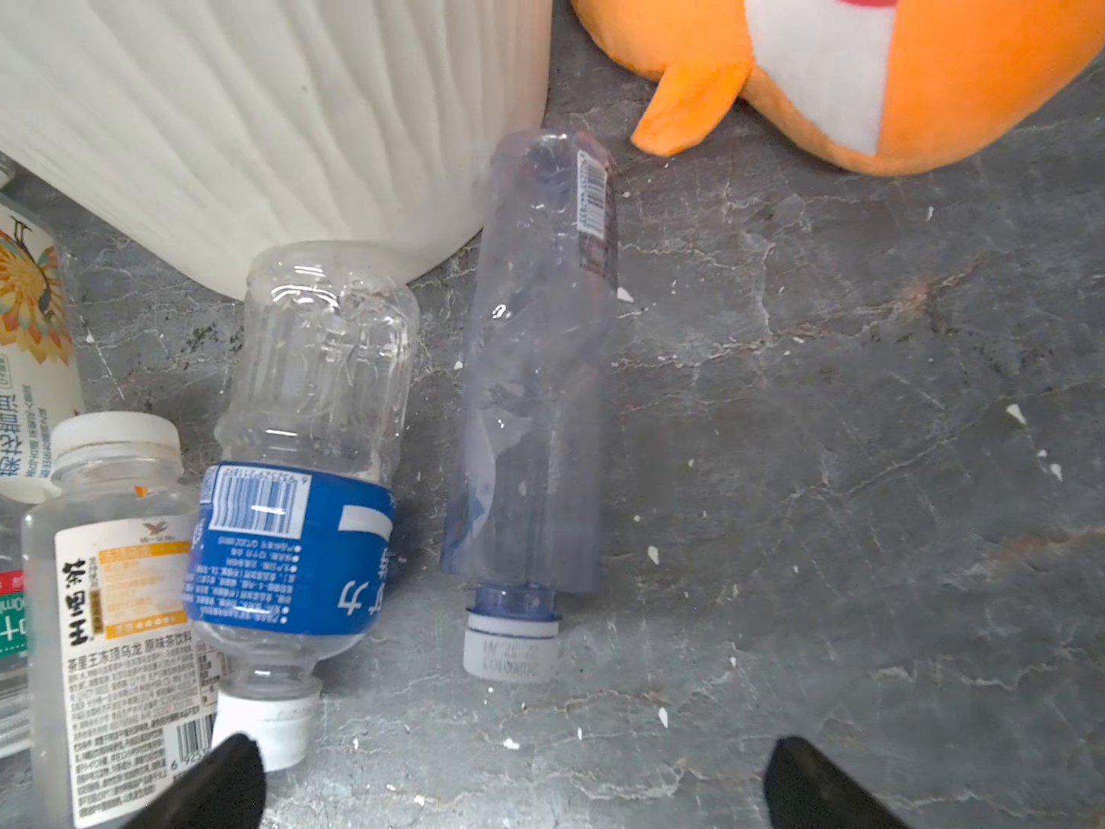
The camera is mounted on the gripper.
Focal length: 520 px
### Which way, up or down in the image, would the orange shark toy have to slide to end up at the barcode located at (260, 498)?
Down.

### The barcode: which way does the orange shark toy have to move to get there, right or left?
Left.

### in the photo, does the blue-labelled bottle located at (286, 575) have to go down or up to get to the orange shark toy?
Up.

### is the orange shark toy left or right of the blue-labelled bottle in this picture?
Right.

